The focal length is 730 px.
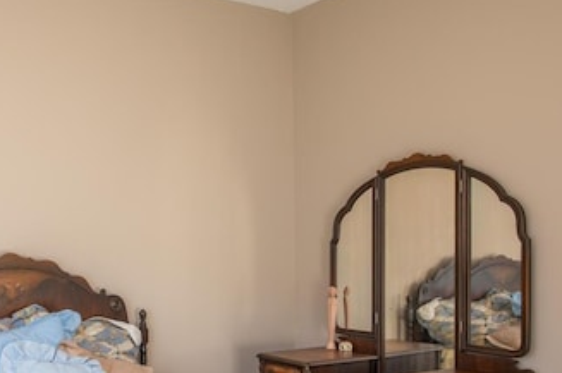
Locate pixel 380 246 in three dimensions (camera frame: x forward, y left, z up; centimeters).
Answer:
(376, -50, -31)

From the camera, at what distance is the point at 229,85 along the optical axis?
4270 millimetres

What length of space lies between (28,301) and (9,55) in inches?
47.0

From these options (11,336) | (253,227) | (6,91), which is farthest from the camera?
(253,227)

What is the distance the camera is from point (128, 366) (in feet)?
10.2

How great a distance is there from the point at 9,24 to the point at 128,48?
2.10ft

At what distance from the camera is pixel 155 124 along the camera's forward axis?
13.0 feet

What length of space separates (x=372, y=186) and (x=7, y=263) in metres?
1.88

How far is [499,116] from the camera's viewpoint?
131 inches

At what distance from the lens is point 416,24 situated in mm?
3758

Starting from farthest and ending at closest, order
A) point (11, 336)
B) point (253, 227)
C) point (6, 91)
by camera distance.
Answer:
point (253, 227), point (6, 91), point (11, 336)

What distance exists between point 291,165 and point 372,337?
122cm

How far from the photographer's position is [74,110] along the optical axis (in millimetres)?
3663

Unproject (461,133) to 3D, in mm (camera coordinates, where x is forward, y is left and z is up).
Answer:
(3495, -828, 240)

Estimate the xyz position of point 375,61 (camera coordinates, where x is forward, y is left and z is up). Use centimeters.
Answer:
(397, -49, 66)

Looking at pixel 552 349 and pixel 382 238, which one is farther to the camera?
pixel 382 238

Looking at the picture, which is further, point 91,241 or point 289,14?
point 289,14

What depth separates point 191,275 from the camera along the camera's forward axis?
400cm

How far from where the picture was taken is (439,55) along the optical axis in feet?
11.9

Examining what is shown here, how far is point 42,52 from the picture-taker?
3.57 m

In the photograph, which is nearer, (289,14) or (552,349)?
(552,349)

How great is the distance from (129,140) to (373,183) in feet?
4.28

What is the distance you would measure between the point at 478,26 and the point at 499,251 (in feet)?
3.38
